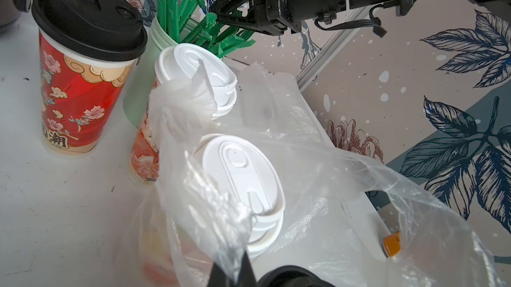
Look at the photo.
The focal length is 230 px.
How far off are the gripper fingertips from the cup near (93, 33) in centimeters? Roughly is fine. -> 18 cm
